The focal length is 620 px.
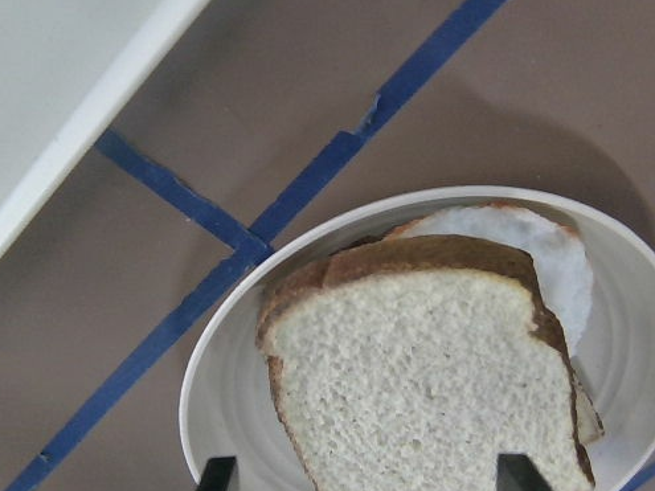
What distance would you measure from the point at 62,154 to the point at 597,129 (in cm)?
17.8

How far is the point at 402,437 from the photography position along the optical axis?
0.731ft

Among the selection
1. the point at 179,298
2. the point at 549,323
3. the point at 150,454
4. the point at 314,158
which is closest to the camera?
the point at 549,323

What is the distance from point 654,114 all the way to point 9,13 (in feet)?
0.683

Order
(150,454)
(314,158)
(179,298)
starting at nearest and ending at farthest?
(314,158) < (179,298) < (150,454)

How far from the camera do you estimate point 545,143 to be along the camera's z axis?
0.705ft

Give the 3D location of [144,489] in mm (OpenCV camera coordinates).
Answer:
(-84, 112, 279)

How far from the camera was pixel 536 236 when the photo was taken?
204mm

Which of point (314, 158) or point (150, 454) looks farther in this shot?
point (150, 454)

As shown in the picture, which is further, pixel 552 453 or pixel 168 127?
pixel 552 453

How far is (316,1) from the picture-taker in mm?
186

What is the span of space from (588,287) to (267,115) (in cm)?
12.5

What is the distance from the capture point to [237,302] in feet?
0.673

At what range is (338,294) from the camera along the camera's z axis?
7.30 inches

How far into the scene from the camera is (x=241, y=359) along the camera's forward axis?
0.236m

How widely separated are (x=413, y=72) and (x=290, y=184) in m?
0.055

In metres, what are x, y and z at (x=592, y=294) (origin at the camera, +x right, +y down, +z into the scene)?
(0.094, 0.018, 0.220)

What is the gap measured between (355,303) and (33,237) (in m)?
0.116

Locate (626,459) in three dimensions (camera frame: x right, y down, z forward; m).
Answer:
(0.129, 0.093, 0.264)

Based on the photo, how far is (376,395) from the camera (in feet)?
0.692

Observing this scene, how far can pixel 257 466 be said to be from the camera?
10.37 inches

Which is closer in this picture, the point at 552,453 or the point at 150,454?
the point at 552,453

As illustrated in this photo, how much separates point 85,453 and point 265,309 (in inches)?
4.93
